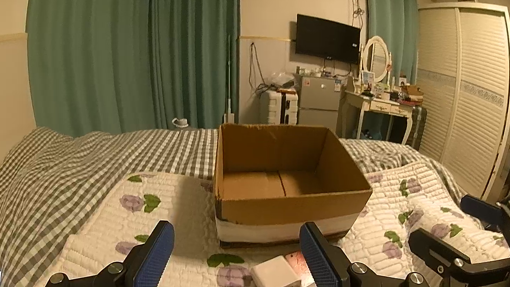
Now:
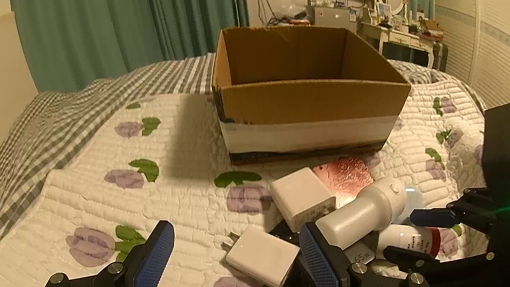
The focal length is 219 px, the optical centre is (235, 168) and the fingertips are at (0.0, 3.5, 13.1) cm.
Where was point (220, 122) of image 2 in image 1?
[216, 216]
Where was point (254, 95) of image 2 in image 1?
[245, 205]
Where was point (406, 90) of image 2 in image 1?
[368, 196]
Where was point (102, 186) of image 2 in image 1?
[116, 257]
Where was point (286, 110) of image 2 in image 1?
[268, 217]
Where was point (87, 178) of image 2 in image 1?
[102, 247]
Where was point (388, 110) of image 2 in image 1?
[350, 211]
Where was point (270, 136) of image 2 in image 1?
[254, 233]
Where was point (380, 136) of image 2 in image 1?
[344, 228]
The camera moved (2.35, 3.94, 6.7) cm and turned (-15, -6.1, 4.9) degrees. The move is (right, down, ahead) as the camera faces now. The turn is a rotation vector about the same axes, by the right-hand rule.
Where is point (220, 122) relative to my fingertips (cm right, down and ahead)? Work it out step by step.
Match in image 1: (216, 216)
Lens distortion: too large to triangulate
Estimated depth ≈ 21.4 cm
Right of the camera = (x - centre x) * depth / focal length = (220 - 235) * 21.4 / 219 = -1.5 cm
Down from the camera = (y - centre y) * depth / focal length = (122 - 168) * 21.4 / 219 = -4.5 cm
Offset = (right, down, depth) - fingertips = (-1.5, -4.5, 21.4) - (0.0, 3.5, 13.1) = (-1.5, -8.0, 8.3) cm
Would closing now pinch that exact spot? no
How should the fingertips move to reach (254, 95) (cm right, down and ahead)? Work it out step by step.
Match in image 1: (245, 205)
Lens distortion: too large to triangulate
Estimated depth ≈ 18.2 cm
Right of the camera ≈ 1.6 cm
Down from the camera ≈ -6.3 cm
Offset = (right, down, depth) - fingertips = (1.6, -6.3, 18.2) - (0.0, 3.5, 13.1) = (1.6, -9.8, 5.1) cm
Would closing now pinch that exact spot? no
